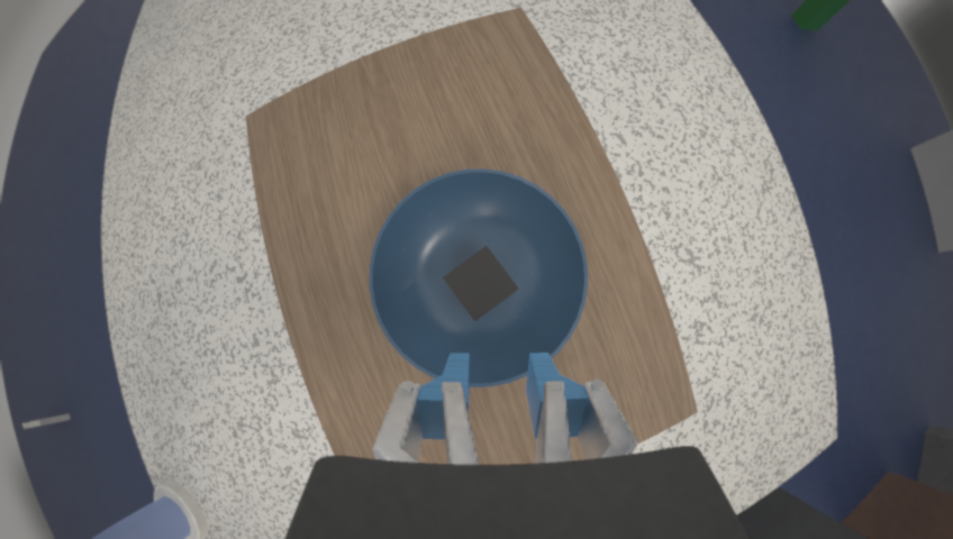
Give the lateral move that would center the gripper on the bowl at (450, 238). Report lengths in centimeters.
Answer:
3.1 cm left.
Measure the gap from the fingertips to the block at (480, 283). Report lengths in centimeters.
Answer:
12.2 cm.
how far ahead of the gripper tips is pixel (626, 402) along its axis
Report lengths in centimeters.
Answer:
10.8 cm.
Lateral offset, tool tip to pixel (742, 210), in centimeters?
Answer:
26.4 cm right.
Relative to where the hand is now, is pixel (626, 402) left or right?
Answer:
Right.
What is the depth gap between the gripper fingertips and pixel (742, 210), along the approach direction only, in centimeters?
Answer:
18.4 cm.
